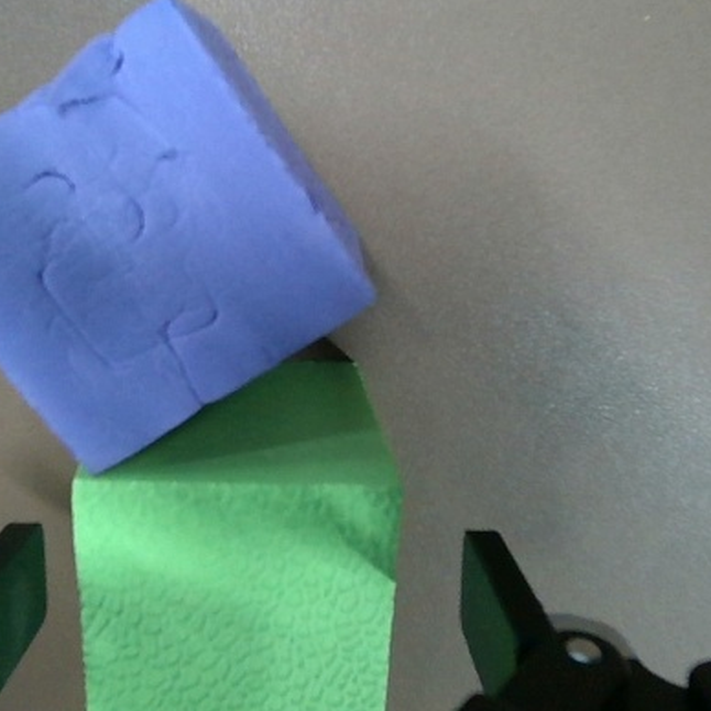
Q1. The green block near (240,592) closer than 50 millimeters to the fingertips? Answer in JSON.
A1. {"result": true}

